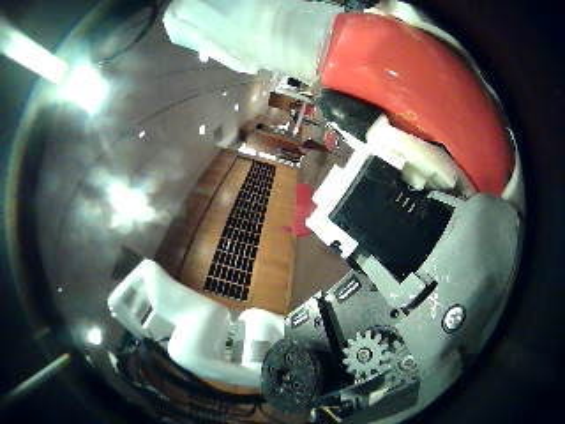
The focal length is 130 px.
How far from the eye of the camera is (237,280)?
241.0 centimetres

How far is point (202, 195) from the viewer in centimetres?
311.2

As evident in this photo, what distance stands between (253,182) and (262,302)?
118.54 inches

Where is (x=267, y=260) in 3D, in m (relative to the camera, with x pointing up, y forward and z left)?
(-1.106, 2.748, 0.294)

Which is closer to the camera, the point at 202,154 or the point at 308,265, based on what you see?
the point at 308,265

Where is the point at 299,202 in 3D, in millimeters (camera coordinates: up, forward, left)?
(47, 1029, -137)

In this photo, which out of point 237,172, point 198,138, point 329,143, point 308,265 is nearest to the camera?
point 329,143

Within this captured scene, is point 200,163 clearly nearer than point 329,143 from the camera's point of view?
No

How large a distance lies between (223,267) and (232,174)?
2569mm

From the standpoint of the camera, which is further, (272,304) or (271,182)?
(271,182)

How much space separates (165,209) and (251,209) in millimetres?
2009

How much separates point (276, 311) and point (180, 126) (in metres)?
4.07

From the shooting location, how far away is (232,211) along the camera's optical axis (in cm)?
315.8

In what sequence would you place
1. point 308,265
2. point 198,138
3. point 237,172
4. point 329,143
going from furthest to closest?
point 237,172, point 198,138, point 308,265, point 329,143

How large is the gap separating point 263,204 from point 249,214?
0.49 metres

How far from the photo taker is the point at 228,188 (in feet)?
11.40

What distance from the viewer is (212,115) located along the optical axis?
9.107ft

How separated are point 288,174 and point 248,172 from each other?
1.28 metres

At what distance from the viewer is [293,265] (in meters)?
2.79

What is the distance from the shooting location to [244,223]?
310.3 cm

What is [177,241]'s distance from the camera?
7.853 feet

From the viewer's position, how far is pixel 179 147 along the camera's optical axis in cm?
218.8

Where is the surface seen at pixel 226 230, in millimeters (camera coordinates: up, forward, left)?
(-499, 2899, 1227)
